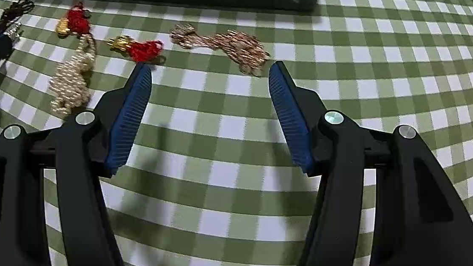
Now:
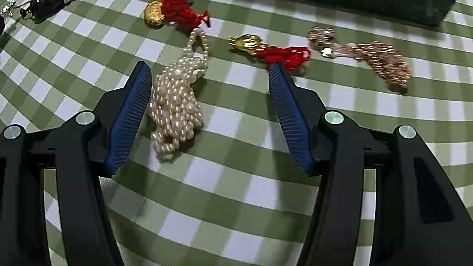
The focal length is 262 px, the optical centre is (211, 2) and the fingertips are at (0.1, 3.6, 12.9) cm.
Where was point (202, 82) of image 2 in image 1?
[90, 74]
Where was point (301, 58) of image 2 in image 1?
[156, 50]
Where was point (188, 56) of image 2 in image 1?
[79, 56]
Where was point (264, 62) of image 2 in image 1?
[132, 55]
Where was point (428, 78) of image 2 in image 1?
[291, 60]
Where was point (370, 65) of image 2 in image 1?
[225, 52]
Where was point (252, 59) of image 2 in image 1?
[125, 54]
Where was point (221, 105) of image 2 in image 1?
[99, 89]
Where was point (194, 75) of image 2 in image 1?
[80, 69]
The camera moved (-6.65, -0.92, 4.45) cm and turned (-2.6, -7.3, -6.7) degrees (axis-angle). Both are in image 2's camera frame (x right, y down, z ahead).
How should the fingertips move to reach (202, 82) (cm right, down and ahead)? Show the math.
Same point in image 1: (90, 74)
Lens distortion: too large to triangulate
Depth ≈ 13.8 cm
Right of the camera ≈ -0.5 cm
Down from the camera ≈ 4.4 cm
From the fingertips = (right, down, depth) − fingertips = (-0.5, 4.4, 13.8) − (0.1, 3.6, 12.9) = (-0.6, 0.8, 0.9) cm
If I closed now, would that point be between the fingertips? maybe
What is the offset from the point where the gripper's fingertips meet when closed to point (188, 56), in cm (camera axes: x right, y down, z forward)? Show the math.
Same point in image 1: (79, 56)
Lens distortion: too large to triangulate
Depth ≈ 14.3 cm
Right of the camera = (x − centre x) × depth ÷ focal length = (188 − 211) × 14.3 ÷ 262 = -1.3 cm
Down from the camera = (y − centre y) × depth ÷ focal length = (56 − 2) × 14.3 ÷ 262 = 2.9 cm
From the fingertips = (right, down, depth) − fingertips = (-1.3, 2.9, 14.3) − (0.1, 3.6, 12.9) = (-1.4, -0.7, 1.4) cm
If I closed now, would that point be between the fingertips? maybe
